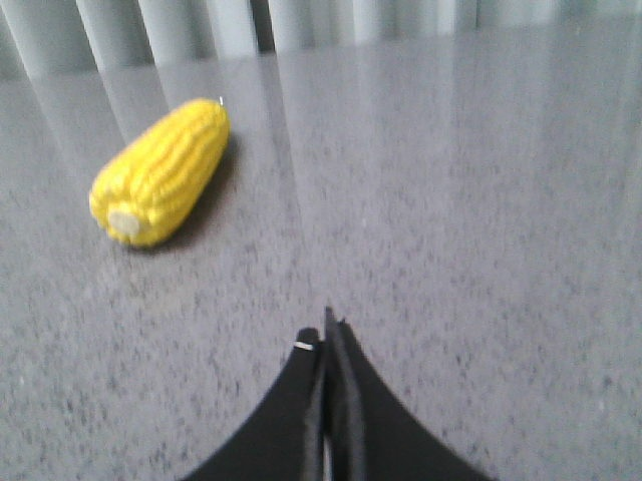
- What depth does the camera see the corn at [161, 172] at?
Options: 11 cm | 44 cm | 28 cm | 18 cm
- 28 cm
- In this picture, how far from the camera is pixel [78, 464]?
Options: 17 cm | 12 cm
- 17 cm
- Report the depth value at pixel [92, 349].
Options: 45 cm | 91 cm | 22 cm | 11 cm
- 22 cm
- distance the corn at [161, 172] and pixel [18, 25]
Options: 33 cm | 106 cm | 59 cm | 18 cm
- 59 cm
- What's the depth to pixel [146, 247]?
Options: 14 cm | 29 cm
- 29 cm
